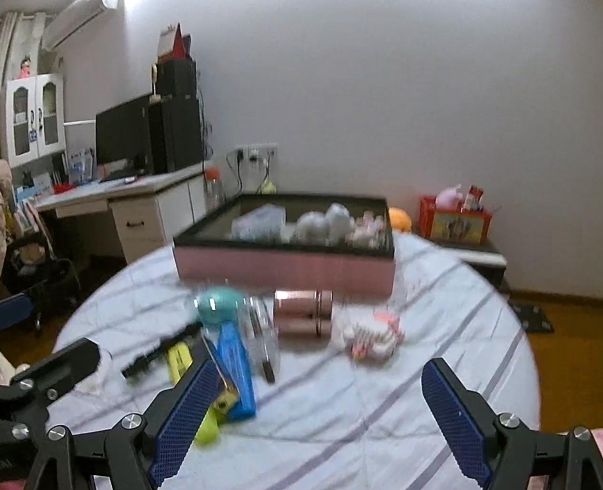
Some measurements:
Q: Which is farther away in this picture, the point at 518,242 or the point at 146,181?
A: point at 518,242
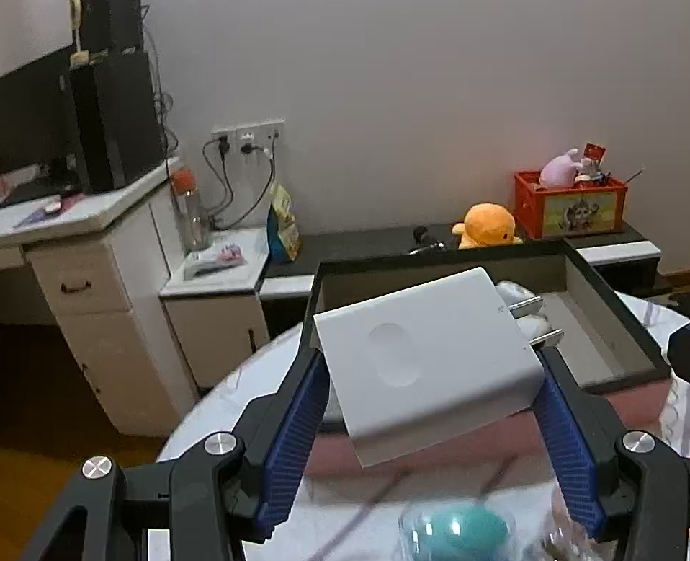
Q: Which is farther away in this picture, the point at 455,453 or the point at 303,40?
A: point at 303,40
